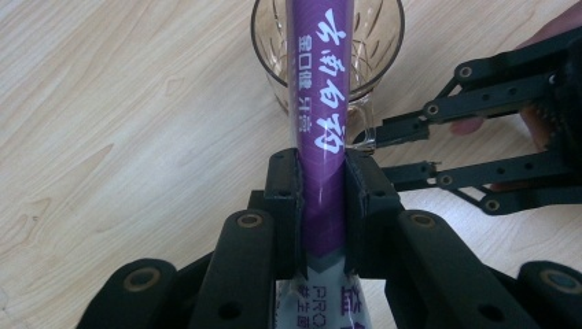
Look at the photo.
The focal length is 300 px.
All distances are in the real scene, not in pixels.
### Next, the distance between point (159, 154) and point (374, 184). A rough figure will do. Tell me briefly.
I'd say 9 inches.

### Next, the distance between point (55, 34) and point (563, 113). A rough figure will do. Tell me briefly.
I'd say 15 inches.

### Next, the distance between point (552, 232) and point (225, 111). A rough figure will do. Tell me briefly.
I'd say 11 inches.

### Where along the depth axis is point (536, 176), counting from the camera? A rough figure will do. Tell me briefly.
I'd say 5 inches.

